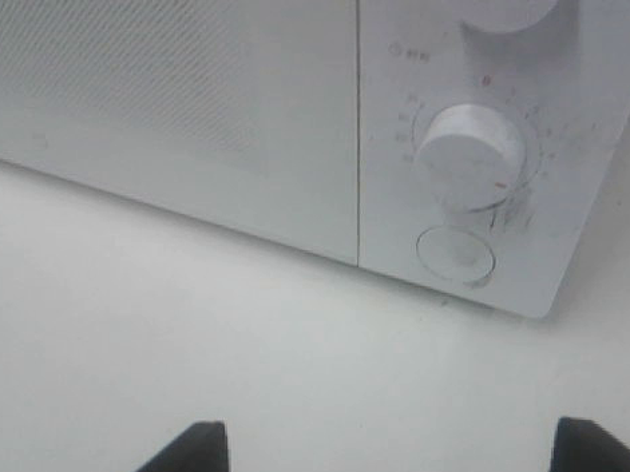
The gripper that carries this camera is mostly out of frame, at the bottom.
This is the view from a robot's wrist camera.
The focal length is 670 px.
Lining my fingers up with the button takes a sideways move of 1.3 in right.
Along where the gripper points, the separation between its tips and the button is 7.1 in.
